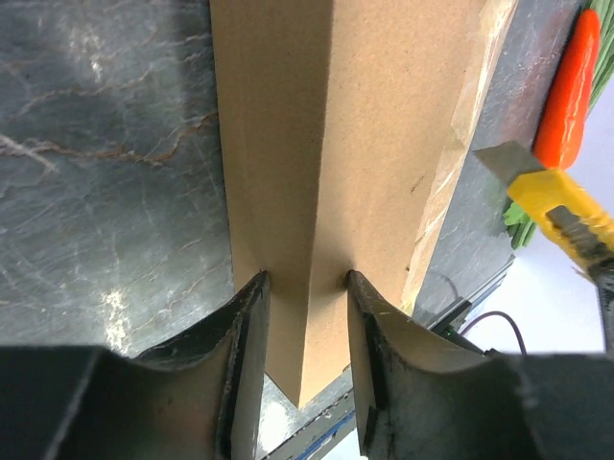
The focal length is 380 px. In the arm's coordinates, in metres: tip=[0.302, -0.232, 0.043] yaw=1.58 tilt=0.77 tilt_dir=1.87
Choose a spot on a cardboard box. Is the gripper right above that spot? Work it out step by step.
Cardboard box: at (340, 93)
Where the gripper would land: (306, 280)
Offset right in the picture: about -0.004 m
Offset up in the picture: about 0.078 m
Picture right, in the arm's axes = (cos(yaw), sin(yaw)) = (cos(1.58), sin(1.58)) = (-0.009, 1.000)
Picture up, in the arm's axes = (-sin(yaw), cos(yaw)) = (-1.000, -0.009)
Move = offset right * picture right + offset up * picture up = -0.004 * (-0.009, 1.000) + 0.078 * (-1.000, -0.009) = (-0.078, -0.005) m
Target = tip + move = (0.302, -0.232) + (-0.078, -0.005) = (0.224, -0.237) m
Distance to move = sqrt((-0.078)^2 + (-0.005)^2) = 0.078 m
Lined up (within 0.02 m)? 0.078 >= 0.02, so no
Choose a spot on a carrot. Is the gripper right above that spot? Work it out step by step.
Carrot: at (566, 112)
Where the gripper would land: (306, 280)
Offset right in the picture: about 0.361 m
Offset up in the picture: about -0.029 m (measured in the arm's xy plane; from this camera angle, the point appears above the landing spot)
Picture right, in the arm's axes = (cos(yaw), sin(yaw)) = (cos(1.58), sin(1.58)) = (-0.009, 1.000)
Picture up, in the arm's axes = (-sin(yaw), cos(yaw)) = (-1.000, -0.009)
Move = offset right * picture right + offset up * picture up = 0.361 * (-0.009, 1.000) + (-0.029) * (-1.000, -0.009) = (0.026, 0.361) m
Target = tip + move = (0.302, -0.232) + (0.026, 0.361) = (0.328, 0.129) m
Distance to move = sqrt(0.026^2 + 0.361^2) = 0.362 m
Lined up (within 0.02 m)? 0.362 >= 0.02, so no
